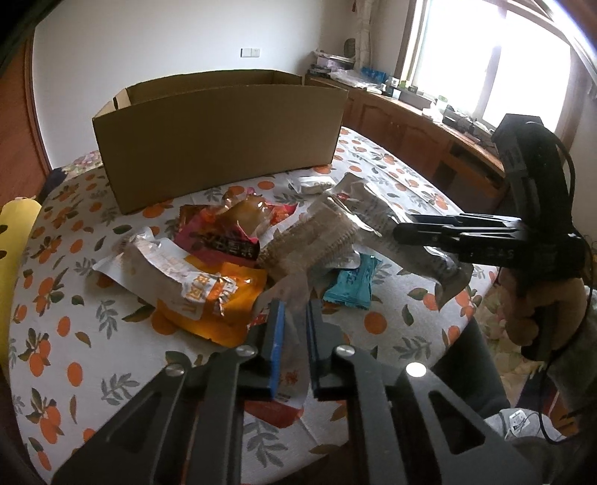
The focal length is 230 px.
Can you measure the surface at (439,110) to the surface at (152,121)?
A) 42 cm
B) 86 cm
C) 179 cm
D) 20 cm
C
Distance of the surface at (215,217) from the lens?
A) 36 cm
B) 66 cm
C) 20 cm
C
please estimate depth for the surface at (380,273)
A) 12 cm
B) 21 cm
B
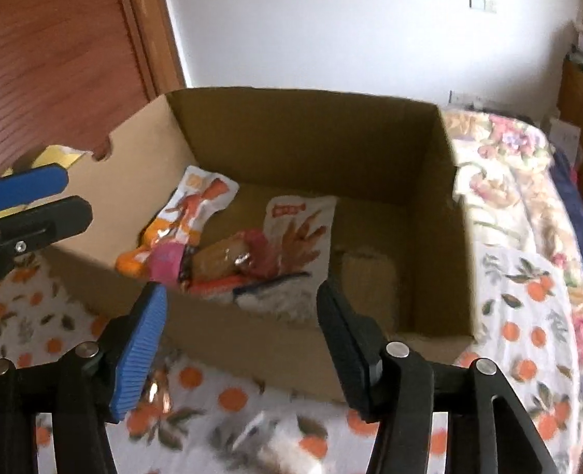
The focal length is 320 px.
Can you measure the surface at (468,251) to the surface at (119,233)?
A) 14 cm
B) 30 cm
B
Distance of the surface at (233,77) from the lens?
A) 136 cm
B) 194 cm
C) 276 cm
D) 393 cm
B
please estimate depth for the surface at (89,253)
A) 25 cm
B) 13 cm
A
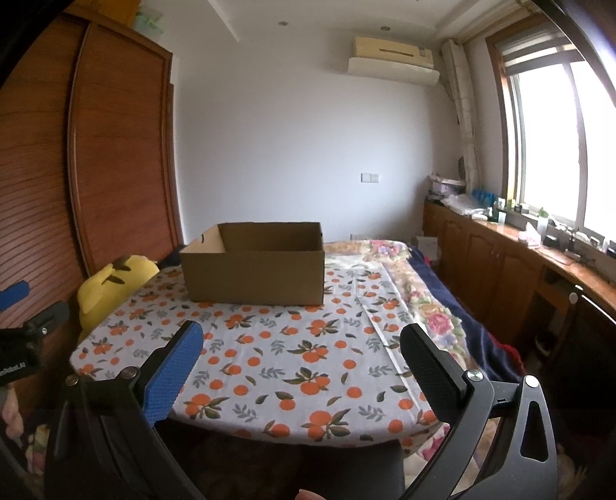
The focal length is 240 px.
Can you measure the surface at (474,132) to the surface at (277,417)?
A) 161 cm
B) 531 cm
C) 357 cm
D) 240 cm
D
Distance of the surface at (277,417) from the lens?
A) 39 cm
B) 25 cm
C) 60 cm
D) 94 cm
B
please estimate depth for the surface at (374,130)
A) 195 cm
B) 139 cm
C) 273 cm
A
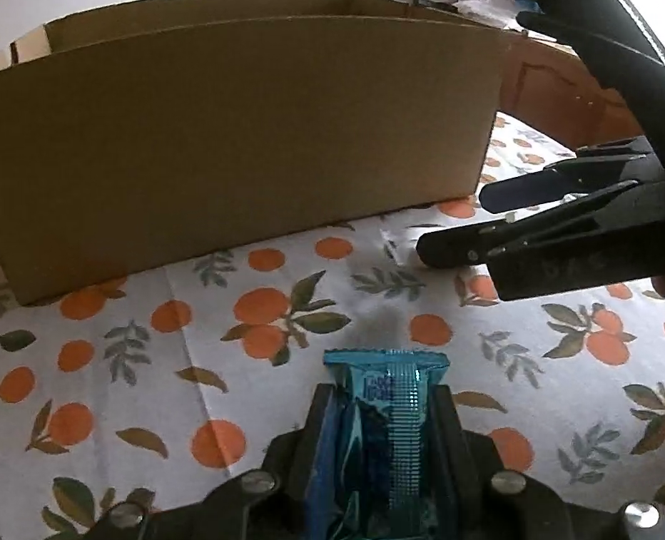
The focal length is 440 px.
Can you measure the surface at (48,399) to the surface at (468,298)?
A) 37 cm
B) 21 cm
B
Distance of the surface at (327,474) from the lens?
A) 9 cm
B) 5 cm
A
please estimate depth for the surface at (468,298)
A) 15 cm
B) 22 cm
B
